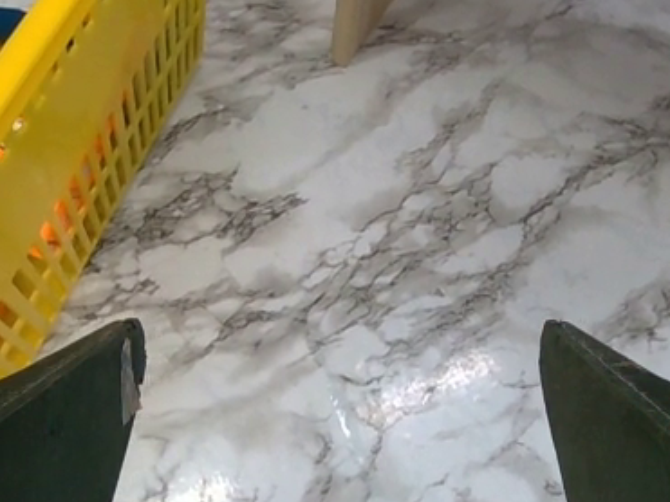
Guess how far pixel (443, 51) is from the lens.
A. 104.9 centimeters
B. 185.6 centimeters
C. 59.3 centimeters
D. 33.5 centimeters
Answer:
C
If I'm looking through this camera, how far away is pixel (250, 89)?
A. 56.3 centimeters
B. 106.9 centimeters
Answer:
A
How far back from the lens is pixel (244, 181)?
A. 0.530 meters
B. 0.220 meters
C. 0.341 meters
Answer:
A
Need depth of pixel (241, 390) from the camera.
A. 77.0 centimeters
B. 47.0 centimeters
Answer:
B
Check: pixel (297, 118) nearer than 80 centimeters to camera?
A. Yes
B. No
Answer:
A
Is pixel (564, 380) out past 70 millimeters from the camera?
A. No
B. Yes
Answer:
B
